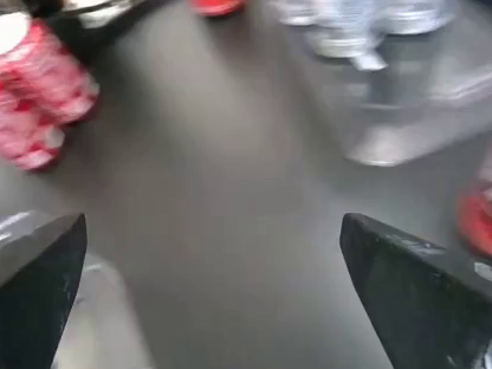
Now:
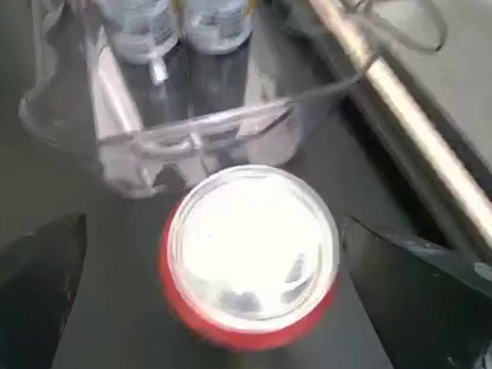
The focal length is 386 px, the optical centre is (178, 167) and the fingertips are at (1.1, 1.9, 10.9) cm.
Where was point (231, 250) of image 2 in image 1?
out of view
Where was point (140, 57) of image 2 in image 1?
[348, 52]
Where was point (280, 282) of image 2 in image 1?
out of view
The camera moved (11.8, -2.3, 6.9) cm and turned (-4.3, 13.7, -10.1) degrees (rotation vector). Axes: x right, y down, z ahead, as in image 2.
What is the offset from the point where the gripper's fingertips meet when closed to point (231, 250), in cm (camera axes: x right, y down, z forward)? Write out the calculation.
Same point in image 1: out of view, so can't triangulate
Depth by eye ≈ 12.3 cm
Right of the camera = (x - centre x) × depth / focal length = (231 - 178) × 12.3 / 386 = 1.7 cm
Down from the camera = (y - centre y) × depth / focal length = (250 - 167) × 12.3 / 386 = 2.6 cm
Offset = (right, down, depth) - fingertips = (1.7, 2.6, 12.3) - (1.1, 1.9, 10.9) = (0.6, 0.7, 1.4) cm
Between the fingers? maybe
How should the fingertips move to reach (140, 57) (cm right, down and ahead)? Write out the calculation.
Same point in image 1: (348, 52)
Lens distortion: small
Without the rotation = (348, 52) rotated by (4.3, -13.7, 10.1) degrees = (268, 52)
Disparity in x = 268 - 140 = 128 px
Pixels from centre = 268 - 178 = 90 px
Depth = (focal length × move right - pixels from centre × move ahead) / disparity = (386 × 11.8 - 90 × 6.9) / 128 = (4554.8 - 621) / 128 = 3933.8 / 128 = 30.7 cm
Right of the camera = (x - centre x) × depth / focal length = (140 - 178) × 30.7 / 386 = -3.0 cm
Down from the camera = (y - centre y) × depth / focal length = (57 - 167) × 30.7 / 386 = -8.7 cm
Offset = (right, down, depth) - fingertips = (-3.0, -8.7, 30.7) - (1.1, 1.9, 10.9) = (-4.1, -10.6, 19.8) cm
Between the fingers? no
